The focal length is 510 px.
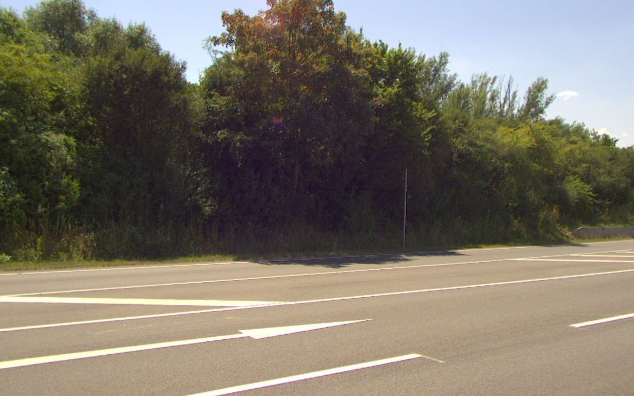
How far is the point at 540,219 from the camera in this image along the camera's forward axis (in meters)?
34.1

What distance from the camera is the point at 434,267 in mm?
13714

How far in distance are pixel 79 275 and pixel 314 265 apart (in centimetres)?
585

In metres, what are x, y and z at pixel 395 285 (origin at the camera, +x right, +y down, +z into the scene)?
(1.53, 1.68, 10.14)

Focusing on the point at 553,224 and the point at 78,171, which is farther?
the point at 553,224

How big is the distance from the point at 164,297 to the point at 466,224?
22.0 m

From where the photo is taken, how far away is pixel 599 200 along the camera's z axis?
41278 mm

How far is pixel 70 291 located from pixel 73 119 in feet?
39.9

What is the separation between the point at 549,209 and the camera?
3615 cm

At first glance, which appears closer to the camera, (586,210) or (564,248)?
(564,248)

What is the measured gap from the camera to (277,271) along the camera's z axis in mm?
12073

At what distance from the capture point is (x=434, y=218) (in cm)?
2753

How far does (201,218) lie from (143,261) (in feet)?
17.5

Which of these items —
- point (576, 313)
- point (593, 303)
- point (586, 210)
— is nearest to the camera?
point (576, 313)

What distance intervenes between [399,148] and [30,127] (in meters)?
16.4

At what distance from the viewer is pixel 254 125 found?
814 inches

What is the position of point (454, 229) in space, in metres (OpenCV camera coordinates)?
(7.30, 1.63, 27.52)

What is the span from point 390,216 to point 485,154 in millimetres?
10307

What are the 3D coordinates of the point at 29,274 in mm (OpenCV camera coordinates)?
(-6361, 1632, 10800)

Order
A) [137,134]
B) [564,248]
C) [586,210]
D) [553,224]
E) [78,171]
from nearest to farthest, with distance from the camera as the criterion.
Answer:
[78,171] → [137,134] → [564,248] → [553,224] → [586,210]

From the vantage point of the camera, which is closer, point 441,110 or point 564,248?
point 564,248

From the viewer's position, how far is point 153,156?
61.0 ft

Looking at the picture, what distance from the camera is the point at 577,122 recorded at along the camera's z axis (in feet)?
237
